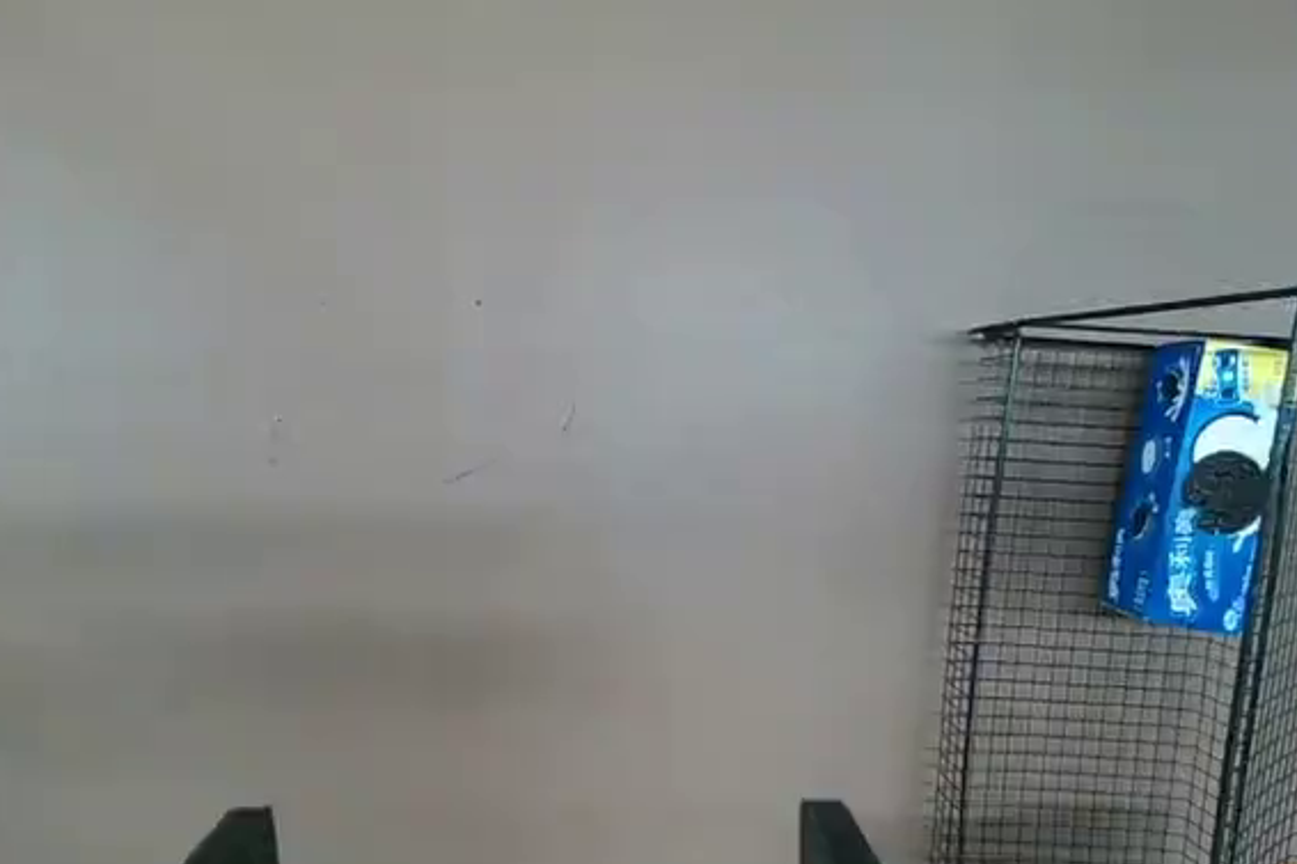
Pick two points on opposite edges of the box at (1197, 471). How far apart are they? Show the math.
Real span: about 17.2 cm
Opposite edges: (1170, 624), (1221, 342)
Span in pixels = sqrt((1221 - 1170)^2 + (624 - 342)^2) = 287 px
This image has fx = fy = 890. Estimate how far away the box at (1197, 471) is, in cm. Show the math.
Depth = focal length * real span / span in pixels = 890 * 17.2 / 287 = 53.3 cm
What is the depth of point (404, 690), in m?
0.610
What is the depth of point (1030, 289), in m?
0.581
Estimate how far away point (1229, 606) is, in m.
0.537
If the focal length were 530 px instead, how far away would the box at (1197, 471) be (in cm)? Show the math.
Depth = focal length * real span / span in pixels = 530 * 17.2 / 287 = 31.8 cm
